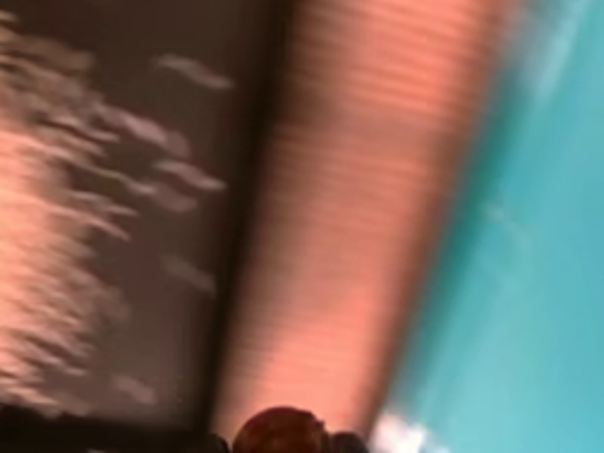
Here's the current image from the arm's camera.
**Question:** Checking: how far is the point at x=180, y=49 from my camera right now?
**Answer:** 18.0 cm.

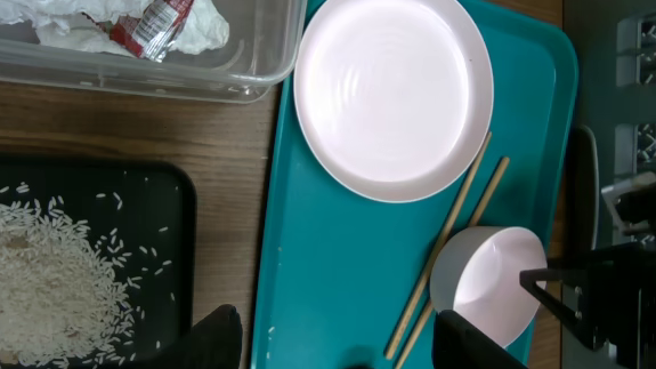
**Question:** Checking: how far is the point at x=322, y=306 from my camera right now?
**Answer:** 32.7 cm.

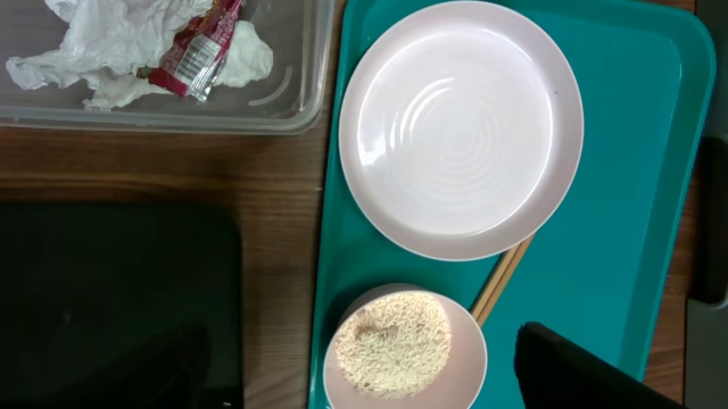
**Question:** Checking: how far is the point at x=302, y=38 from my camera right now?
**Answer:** 25.6 cm.

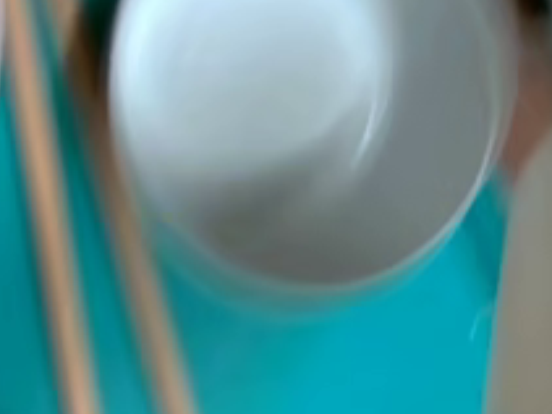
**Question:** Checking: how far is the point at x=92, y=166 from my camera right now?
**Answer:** 25.4 cm.

